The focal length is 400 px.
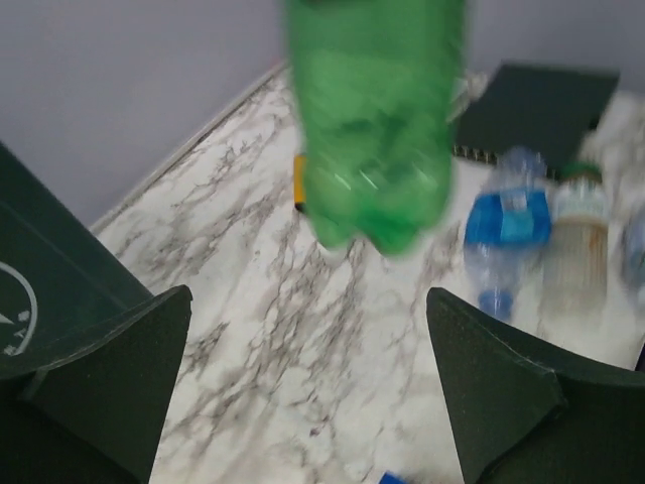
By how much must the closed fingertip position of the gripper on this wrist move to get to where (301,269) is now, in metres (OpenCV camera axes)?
(-0.024, 0.010, 0.350)

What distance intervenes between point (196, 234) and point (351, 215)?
488 mm

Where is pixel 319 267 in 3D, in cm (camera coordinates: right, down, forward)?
(-0.7, 2.6, 49.5)

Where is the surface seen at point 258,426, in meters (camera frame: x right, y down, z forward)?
(-0.068, 0.181, 0.397)

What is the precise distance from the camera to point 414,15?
109mm

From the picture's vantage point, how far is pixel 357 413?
38.0 cm

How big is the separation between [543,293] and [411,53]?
366mm

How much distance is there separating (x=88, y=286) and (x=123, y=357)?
0.364 meters

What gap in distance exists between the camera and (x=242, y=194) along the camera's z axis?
2.014 feet

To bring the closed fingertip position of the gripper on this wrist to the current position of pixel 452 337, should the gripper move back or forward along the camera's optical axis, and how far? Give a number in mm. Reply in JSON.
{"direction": "back", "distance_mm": 30}

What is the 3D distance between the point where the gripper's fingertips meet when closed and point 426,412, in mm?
274

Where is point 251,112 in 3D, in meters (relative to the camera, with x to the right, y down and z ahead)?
(-0.142, -0.256, 0.751)

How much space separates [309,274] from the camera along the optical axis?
0.492 m

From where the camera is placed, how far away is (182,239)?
0.587m

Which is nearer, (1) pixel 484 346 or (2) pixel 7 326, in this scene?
(1) pixel 484 346

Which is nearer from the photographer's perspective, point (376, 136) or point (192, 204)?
point (376, 136)

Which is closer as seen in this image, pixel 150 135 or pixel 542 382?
pixel 542 382

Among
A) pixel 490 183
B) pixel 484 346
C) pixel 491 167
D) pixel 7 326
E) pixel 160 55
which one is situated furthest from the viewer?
pixel 160 55

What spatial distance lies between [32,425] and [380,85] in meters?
0.120

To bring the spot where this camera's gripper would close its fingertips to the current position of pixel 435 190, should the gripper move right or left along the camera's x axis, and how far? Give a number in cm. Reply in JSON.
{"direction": "right", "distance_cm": 4.5}

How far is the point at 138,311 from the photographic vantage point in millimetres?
117

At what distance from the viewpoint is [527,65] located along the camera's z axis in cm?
58.9

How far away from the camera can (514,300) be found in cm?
40.6

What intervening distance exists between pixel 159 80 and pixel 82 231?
0.399 metres

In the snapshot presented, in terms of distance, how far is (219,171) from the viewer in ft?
2.175

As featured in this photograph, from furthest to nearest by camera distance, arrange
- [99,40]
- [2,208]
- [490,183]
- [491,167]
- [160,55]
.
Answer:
1. [160,55]
2. [99,40]
3. [491,167]
4. [490,183]
5. [2,208]

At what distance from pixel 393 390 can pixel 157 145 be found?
598 millimetres
